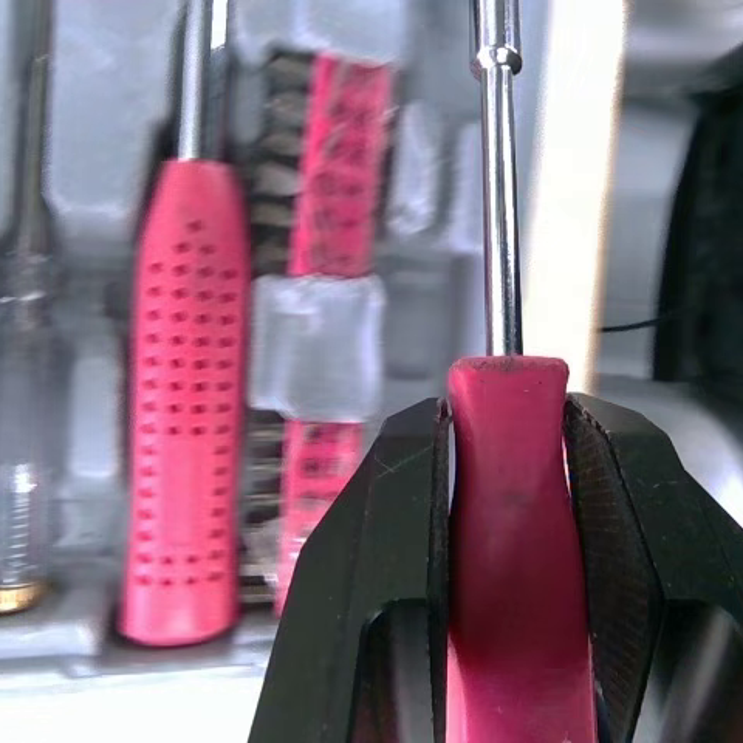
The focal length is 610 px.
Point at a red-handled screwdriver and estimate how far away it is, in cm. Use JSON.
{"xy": [192, 271], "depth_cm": 12.1}
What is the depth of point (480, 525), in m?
0.08
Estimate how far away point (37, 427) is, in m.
0.12
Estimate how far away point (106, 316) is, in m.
0.13
